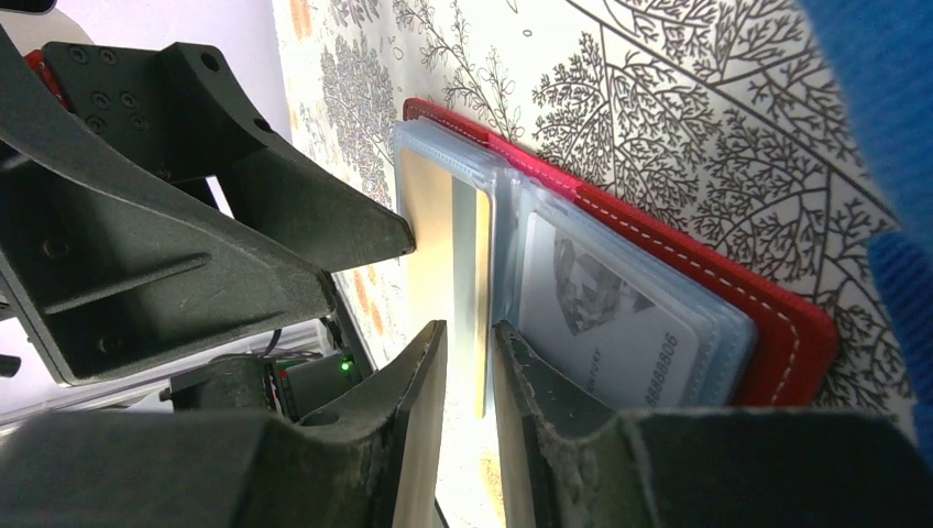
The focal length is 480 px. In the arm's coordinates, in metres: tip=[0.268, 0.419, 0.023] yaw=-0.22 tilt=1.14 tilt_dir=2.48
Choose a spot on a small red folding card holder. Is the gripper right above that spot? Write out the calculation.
Small red folding card holder: at (798, 336)
Going straight down, the gripper lands at: (479, 324)
Error right in the picture ≈ 0.082 m
Error up in the picture ≈ 0.043 m (measured parallel to the ground, though from here the point appears below the landing spot)
Picture right, in the arm's axes = (cos(yaw), sin(yaw)) = (cos(-0.22), sin(-0.22)) = (0.976, -0.218)
Picture up, in the arm's axes = (-sin(yaw), cos(yaw)) = (0.218, 0.976)
Move = error right × picture right + error up × picture up = 0.082 × (0.976, -0.218) + 0.043 × (0.218, 0.976) = (0.089, 0.024) m
Goal = tip + move = (0.268, 0.419) + (0.089, 0.024) = (0.357, 0.443) m
Length of the move = √(0.089² + 0.024²) = 0.092 m
Lined up (within 0.02 m)? 0.092 ≥ 0.02, so no
